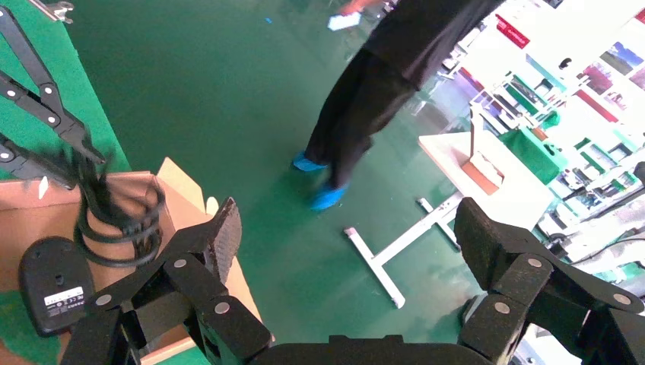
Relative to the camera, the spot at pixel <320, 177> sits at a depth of 85 inches.
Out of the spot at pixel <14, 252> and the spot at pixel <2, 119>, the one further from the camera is the spot at pixel <2, 119>.
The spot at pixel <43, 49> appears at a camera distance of 24 inches.
